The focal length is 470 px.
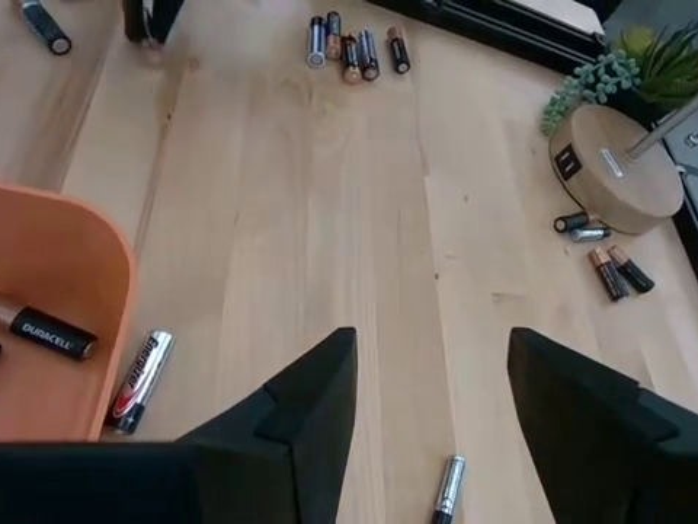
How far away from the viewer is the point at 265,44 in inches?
15.21

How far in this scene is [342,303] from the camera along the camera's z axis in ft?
0.975

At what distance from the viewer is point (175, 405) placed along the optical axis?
0.787 feet

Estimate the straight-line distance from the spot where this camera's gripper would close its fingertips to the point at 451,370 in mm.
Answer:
204

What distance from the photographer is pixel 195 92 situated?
1.113ft

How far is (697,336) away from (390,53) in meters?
0.380

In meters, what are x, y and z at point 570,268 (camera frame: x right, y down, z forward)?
(0.187, 0.005, 0.382)

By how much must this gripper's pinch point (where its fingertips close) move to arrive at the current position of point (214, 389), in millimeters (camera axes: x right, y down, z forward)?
(-88, 47, 141)

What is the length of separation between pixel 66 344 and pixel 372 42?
0.338m

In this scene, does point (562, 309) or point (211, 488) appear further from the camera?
point (562, 309)

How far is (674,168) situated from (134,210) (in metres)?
0.491

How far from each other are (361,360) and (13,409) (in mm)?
167

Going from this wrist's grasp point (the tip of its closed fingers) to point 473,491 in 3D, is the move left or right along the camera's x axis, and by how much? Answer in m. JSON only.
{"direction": "right", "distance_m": 0.052}

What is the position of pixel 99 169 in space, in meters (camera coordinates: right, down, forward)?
(-0.145, -0.054, 0.288)

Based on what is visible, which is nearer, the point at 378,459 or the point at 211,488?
the point at 211,488

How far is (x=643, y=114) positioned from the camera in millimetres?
466

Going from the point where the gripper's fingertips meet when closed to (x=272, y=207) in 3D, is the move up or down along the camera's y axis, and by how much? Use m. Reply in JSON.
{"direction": "up", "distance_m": 0.054}

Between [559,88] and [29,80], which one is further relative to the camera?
[559,88]

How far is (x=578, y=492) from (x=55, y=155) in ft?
1.013

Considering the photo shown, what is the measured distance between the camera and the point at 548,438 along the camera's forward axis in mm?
81

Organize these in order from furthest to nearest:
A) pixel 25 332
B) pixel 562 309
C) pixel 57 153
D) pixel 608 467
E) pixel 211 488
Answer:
pixel 562 309 → pixel 57 153 → pixel 25 332 → pixel 608 467 → pixel 211 488

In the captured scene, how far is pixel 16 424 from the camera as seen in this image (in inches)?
8.48

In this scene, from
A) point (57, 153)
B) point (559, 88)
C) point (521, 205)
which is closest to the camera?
point (57, 153)

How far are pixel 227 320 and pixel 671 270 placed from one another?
16.15 inches

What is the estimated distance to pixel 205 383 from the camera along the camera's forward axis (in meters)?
0.249

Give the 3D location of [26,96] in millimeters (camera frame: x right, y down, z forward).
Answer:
(-190, -98, 295)

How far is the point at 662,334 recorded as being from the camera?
1.251 ft
